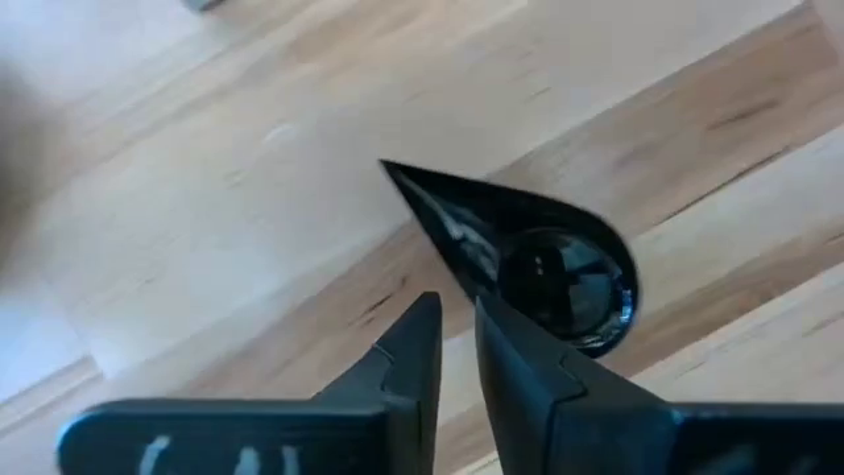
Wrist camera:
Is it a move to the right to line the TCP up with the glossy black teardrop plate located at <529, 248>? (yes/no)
Yes
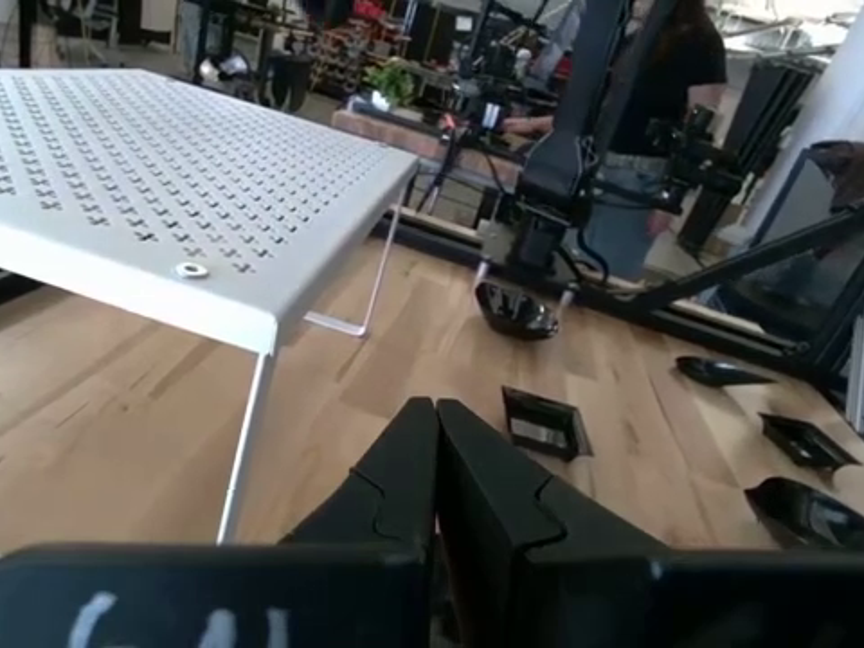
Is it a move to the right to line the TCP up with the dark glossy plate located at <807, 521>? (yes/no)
Yes
